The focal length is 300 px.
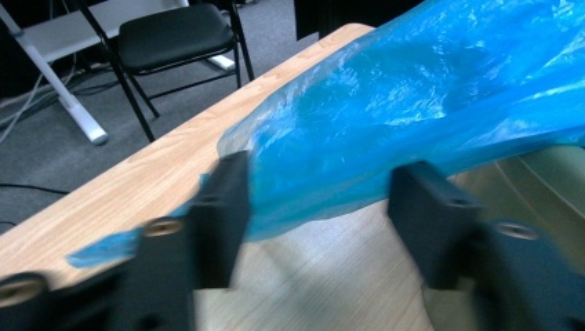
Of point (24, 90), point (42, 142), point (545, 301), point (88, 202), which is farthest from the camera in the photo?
point (24, 90)

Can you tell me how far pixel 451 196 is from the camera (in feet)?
0.236

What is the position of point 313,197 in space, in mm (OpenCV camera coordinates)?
(8, 12, 110)

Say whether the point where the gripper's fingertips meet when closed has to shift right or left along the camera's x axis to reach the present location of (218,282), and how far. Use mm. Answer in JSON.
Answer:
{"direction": "left", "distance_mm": 29}

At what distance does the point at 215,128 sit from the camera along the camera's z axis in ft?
1.318

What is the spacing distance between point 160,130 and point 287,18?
1.231 metres

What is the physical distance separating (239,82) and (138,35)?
0.496 m

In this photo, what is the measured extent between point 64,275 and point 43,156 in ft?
4.427

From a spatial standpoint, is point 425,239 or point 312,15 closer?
point 425,239

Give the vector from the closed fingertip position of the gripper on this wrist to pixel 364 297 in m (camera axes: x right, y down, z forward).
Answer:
(0.050, 0.100, 0.131)

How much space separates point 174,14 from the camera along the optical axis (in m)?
1.112

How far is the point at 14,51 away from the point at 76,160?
718 millimetres

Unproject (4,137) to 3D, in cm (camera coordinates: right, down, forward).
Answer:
(-135.8, -13.5, 140.4)

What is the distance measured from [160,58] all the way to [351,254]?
899 millimetres

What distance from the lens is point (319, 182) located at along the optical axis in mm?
106

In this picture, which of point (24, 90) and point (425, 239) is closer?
point (425, 239)

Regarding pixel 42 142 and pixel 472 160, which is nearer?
pixel 472 160

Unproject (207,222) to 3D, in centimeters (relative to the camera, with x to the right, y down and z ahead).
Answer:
(-2.1, 1.4, 7.3)

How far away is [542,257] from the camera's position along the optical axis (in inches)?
2.29

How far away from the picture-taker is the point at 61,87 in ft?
4.577

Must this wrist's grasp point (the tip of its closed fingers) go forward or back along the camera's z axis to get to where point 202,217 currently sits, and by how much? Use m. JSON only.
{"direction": "back", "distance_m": 0.041}

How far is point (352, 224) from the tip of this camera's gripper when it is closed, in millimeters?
190

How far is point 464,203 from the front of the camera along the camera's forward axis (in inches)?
2.74

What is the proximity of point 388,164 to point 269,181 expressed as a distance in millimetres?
44

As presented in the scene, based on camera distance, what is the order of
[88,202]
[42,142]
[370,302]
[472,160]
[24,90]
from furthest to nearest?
1. [24,90]
2. [42,142]
3. [88,202]
4. [370,302]
5. [472,160]

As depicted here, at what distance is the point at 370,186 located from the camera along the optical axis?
0.337 feet

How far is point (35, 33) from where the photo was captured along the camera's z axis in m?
1.296
